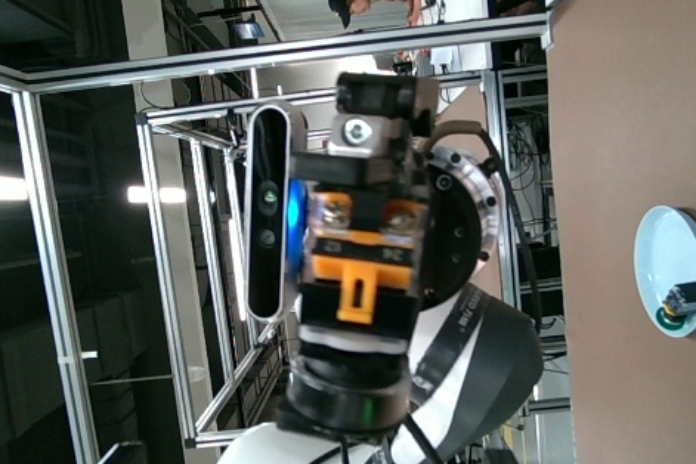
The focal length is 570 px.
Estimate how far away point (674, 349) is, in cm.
82.9
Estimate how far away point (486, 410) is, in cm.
39.3
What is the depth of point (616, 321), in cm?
102.1
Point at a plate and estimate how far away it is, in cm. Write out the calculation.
Location: (673, 248)
Edges: (667, 208), (683, 335)
Span in pixels = sqrt((683 - 667)**2 + (335 - 208)**2) = 128 px
Real span ~ 17.4 cm
Depth = focal length * real span / span in pixels = 570 * 17.4 / 128 = 77.5 cm
